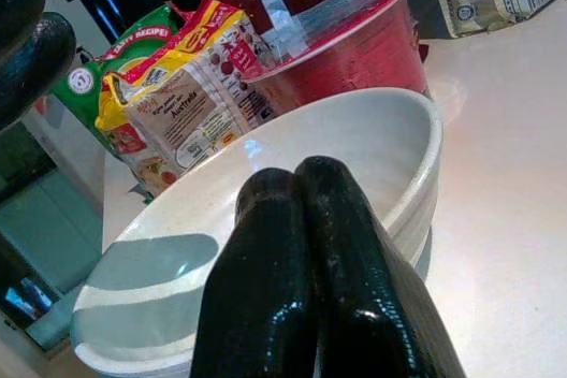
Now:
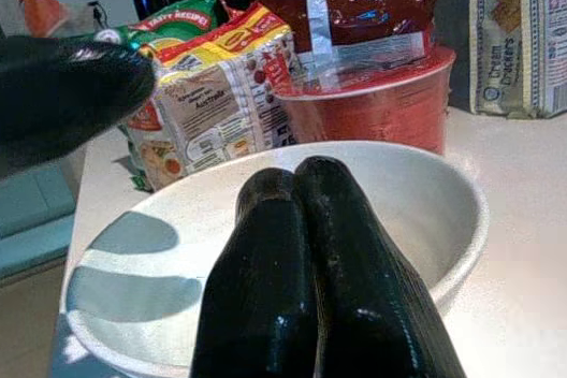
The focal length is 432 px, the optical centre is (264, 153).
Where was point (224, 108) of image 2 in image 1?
[202, 108]
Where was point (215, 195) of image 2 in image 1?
[203, 193]
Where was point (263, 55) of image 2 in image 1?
[224, 46]
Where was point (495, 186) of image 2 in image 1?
[484, 102]
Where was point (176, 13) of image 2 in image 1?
[136, 33]
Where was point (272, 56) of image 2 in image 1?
[233, 44]
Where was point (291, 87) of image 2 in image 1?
[262, 68]
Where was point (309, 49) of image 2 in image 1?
[271, 27]
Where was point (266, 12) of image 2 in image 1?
[218, 4]
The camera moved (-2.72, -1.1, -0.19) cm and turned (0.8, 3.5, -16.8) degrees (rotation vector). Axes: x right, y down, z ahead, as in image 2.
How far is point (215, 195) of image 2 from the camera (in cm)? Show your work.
Same point in image 1: (203, 193)
Lens distortion: small
Corrected for the turn = (203, 193) rotated by (-0.8, -3.5, 16.8) degrees = (166, 176)
Disparity in x = 166 − 215 = -49 px
Pixels from centre = 166 − 264 = -98 px
Depth = (focal length × move right − pixels from centre × move ahead) / disparity = (432 × (-2.72) − (-98) × (-0.19)) / (-49) = (-1175.04 − 18.62) / (-49) = -1193.66 / (-49) = 24.4 cm
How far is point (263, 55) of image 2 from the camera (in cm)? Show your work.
Same point in image 1: (224, 46)
Lens distortion: small
Corrected for the turn = (224, 46) rotated by (-0.8, -3.5, 16.8) degrees = (230, 41)
Disparity in x = 230 − 263 = -33 px
Pixels from centre = 230 − 264 = -34 px
Depth = (focal length × move right − pixels from centre × move ahead) / disparity = (432 × (-2.72) − (-34) × (-0.19)) / (-33) = (-1175.04 − 6.46) / (-33) = -1181.5 / (-33) = 35.8 cm
